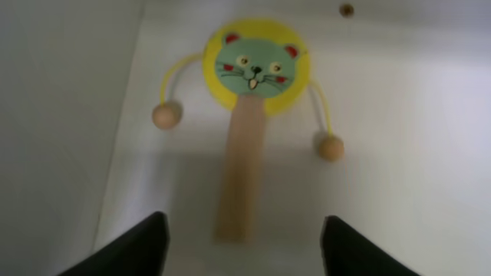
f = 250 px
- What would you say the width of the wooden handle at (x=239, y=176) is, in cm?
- Around 1.5 centimeters across.
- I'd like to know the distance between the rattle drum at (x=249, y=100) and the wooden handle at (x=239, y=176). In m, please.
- About 0.036 meters apart.
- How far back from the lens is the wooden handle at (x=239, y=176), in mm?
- I'd say 112 millimeters.
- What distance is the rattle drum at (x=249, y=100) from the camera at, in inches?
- The depth is 4.7 inches.
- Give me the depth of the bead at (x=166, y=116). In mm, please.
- That's 116 millimeters.
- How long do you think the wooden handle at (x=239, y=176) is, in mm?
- It measures roughly 66 millimeters.
